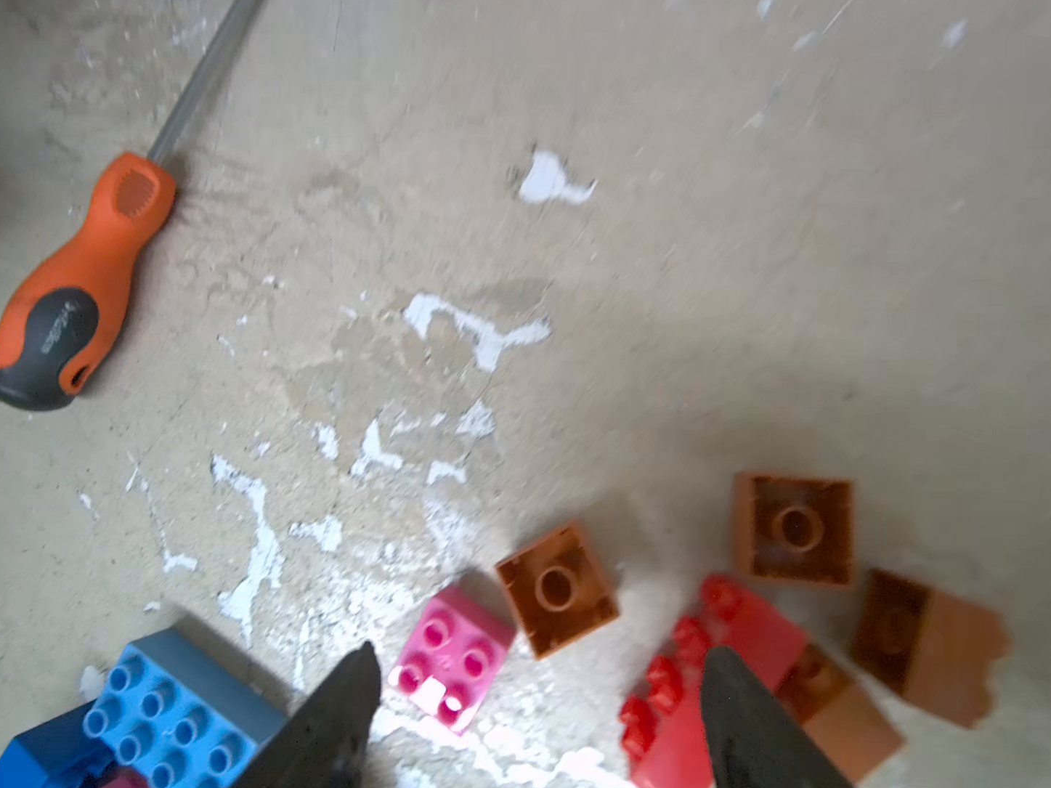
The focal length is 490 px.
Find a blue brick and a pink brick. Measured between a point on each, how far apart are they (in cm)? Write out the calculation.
Blue brick: pixel (182, 722), depth ≈ 17.4 cm
Pink brick: pixel (444, 674), depth ≈ 16.7 cm
Offset in the image plane ≈ 9.7 cm
Depth offset = 17.4 - 16.7 = 0.7 cm
Straight-line distance = √(offset in the image plane² + depth offset²) = √(9.7² + 0.7²) = 9.7 cm
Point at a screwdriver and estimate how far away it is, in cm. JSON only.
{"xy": [66, 311], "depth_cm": 19.7}
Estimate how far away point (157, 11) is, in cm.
24.3
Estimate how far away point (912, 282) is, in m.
0.180
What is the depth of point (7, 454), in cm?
22.3
